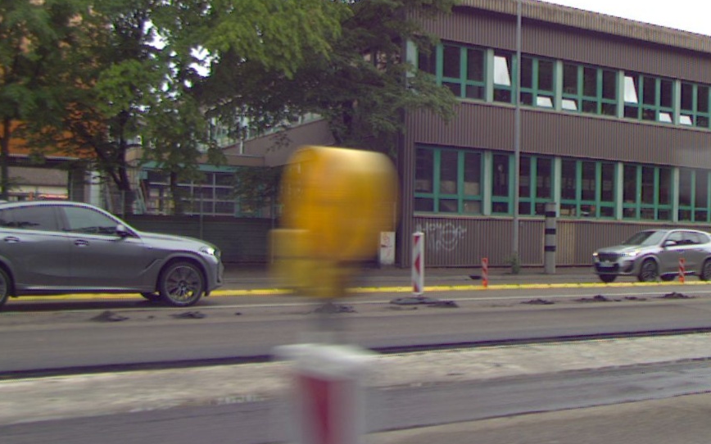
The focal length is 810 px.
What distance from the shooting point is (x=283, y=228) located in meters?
28.1

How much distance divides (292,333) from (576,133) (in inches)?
1073

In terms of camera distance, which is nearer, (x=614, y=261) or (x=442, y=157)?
(x=614, y=261)

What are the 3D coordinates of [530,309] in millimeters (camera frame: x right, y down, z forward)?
(2648, 1263, 12064)

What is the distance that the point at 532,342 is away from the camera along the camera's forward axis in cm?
928

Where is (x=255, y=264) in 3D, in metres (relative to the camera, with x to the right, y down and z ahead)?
(-3.10, 1.26, 25.37)

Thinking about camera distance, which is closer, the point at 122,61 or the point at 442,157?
the point at 122,61

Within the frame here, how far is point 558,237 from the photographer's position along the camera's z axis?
110ft

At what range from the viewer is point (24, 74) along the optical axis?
77.9ft

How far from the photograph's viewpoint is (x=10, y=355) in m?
7.72

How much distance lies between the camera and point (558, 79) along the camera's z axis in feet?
111

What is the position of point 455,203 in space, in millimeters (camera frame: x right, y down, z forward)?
(3918, -683, 31255)

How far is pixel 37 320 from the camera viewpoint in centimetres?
938

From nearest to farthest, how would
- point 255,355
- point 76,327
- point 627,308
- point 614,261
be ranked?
point 255,355, point 76,327, point 627,308, point 614,261

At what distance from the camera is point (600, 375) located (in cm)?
746

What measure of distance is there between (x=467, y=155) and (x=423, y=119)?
129 inches

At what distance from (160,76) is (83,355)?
52.3 feet

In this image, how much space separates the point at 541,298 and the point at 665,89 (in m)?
27.3

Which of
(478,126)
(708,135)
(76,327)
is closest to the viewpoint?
(76,327)

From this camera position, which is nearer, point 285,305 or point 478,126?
point 285,305

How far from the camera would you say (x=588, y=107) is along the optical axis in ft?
114

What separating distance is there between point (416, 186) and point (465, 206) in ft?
7.91

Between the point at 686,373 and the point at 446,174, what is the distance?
23.9 meters
